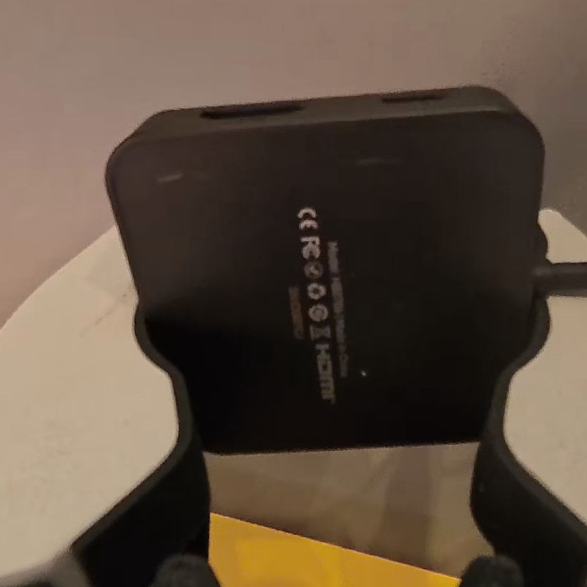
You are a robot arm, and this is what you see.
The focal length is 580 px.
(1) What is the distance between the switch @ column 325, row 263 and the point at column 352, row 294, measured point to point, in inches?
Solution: 0.3 inches
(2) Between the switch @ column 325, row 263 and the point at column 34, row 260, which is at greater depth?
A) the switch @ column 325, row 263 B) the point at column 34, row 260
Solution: B
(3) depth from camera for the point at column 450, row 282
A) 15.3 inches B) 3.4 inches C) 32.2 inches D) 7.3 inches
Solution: B
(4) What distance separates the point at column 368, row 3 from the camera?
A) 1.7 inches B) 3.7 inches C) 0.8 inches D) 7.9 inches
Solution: D
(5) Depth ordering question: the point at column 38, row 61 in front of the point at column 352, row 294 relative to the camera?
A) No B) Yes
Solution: A
